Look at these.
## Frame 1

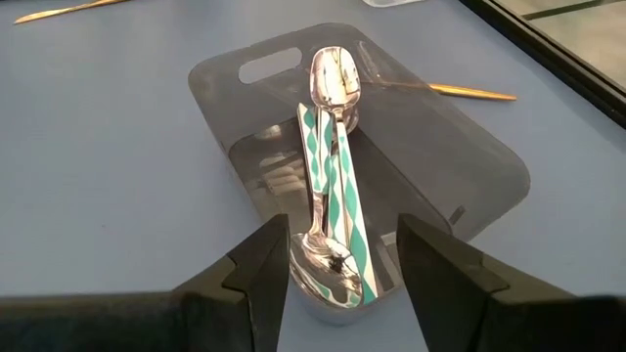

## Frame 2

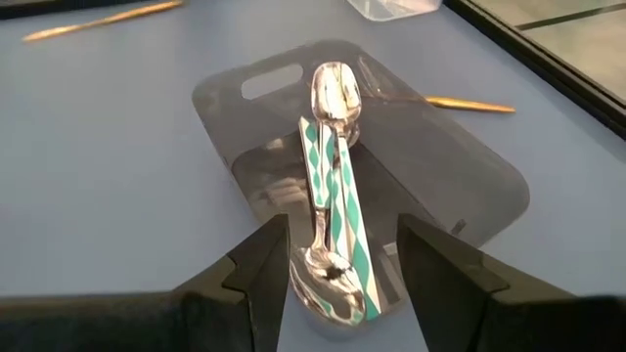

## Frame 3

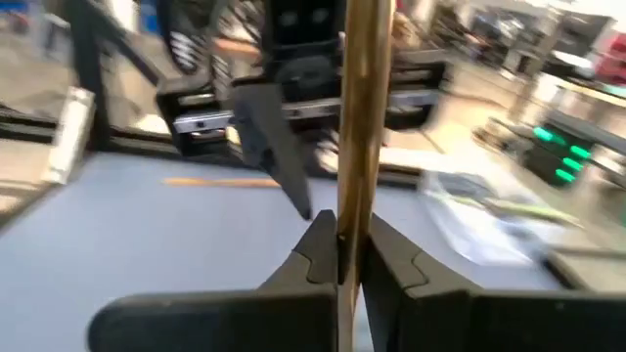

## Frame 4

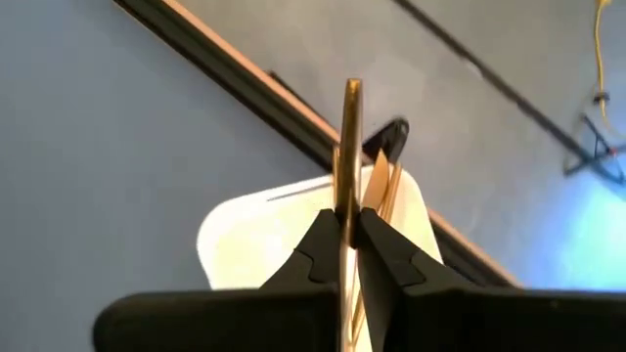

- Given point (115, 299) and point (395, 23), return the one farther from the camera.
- Point (395, 23)
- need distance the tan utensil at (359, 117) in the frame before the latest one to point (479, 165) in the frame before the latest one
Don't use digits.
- Sixty-three centimetres
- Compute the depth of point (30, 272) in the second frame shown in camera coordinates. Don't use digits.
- Twenty-three centimetres
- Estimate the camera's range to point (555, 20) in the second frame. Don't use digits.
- Two hundred twenty-four centimetres
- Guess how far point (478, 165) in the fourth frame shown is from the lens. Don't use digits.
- One hundred twenty-three centimetres
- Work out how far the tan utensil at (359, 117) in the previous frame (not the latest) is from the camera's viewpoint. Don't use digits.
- Seven centimetres
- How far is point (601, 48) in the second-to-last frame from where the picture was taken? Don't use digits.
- Three hundred one centimetres
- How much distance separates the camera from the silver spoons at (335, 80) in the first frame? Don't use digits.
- Twenty-five centimetres
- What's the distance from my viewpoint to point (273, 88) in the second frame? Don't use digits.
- Twenty-six centimetres
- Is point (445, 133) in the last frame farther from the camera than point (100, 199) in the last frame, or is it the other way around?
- Point (445, 133) in the last frame
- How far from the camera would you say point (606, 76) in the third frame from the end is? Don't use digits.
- One hundred eighty-four centimetres
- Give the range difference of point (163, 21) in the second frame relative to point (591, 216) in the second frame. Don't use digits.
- Twenty centimetres
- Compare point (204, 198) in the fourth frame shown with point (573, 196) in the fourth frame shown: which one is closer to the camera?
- Point (204, 198) in the fourth frame shown
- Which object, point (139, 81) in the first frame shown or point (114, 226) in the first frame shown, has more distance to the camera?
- Point (139, 81) in the first frame shown
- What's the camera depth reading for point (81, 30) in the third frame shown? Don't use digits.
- Forty-five centimetres
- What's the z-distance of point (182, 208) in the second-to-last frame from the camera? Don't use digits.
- Forty-five centimetres
